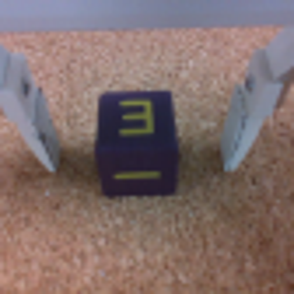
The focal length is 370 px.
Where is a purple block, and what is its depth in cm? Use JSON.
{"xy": [138, 148], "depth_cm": 15.1}
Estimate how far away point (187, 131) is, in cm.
20.2
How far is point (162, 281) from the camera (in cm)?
14.9
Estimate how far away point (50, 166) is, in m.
0.178
